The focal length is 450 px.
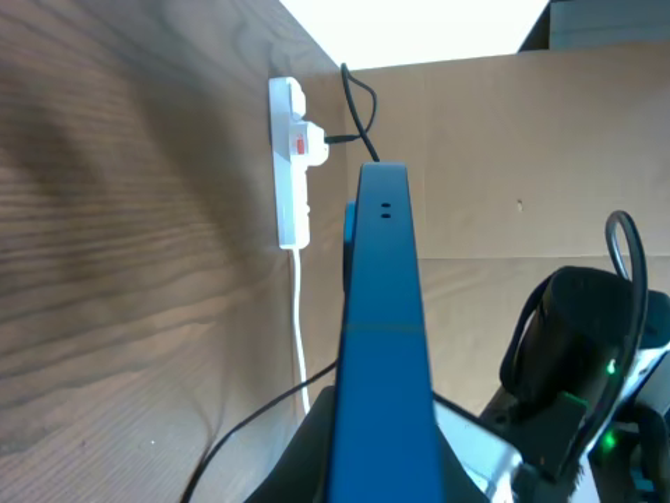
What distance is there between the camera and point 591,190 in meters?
0.877

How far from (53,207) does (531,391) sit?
260 millimetres

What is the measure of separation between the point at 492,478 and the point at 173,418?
0.881 feet

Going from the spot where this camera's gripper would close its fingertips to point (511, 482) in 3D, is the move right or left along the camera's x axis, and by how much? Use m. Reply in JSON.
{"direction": "right", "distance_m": 0.052}

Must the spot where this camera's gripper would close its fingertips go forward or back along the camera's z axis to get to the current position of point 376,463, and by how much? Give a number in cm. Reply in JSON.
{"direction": "back", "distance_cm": 3.4}

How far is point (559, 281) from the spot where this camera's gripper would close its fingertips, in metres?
0.157

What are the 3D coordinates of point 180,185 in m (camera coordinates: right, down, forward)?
(-0.120, -0.052, 0.360)

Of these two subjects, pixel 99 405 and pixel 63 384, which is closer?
pixel 63 384

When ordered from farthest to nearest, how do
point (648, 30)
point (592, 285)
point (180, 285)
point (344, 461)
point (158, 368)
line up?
1. point (648, 30)
2. point (180, 285)
3. point (158, 368)
4. point (592, 285)
5. point (344, 461)

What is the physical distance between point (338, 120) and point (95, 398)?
0.764m

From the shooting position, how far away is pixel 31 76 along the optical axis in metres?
0.229

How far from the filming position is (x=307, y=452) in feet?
0.222

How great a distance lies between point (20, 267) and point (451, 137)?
850mm

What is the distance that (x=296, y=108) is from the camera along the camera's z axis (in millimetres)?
555

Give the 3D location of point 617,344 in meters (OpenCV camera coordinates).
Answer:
(0.122, 0.040, 0.188)

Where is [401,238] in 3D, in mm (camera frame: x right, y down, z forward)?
(16, -3, 108)

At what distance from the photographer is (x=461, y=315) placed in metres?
0.999

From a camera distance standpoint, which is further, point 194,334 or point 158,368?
point 194,334

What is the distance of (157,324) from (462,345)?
816 mm

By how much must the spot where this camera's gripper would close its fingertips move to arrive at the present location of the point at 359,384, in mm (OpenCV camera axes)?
(0, -12, -23)

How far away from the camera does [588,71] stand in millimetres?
837

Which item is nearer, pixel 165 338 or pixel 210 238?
pixel 165 338

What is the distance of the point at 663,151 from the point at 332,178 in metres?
0.636

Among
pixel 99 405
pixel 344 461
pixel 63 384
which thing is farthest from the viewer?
pixel 99 405

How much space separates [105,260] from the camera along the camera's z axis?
10.87 inches

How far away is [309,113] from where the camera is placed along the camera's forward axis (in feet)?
2.377

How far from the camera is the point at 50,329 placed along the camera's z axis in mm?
237
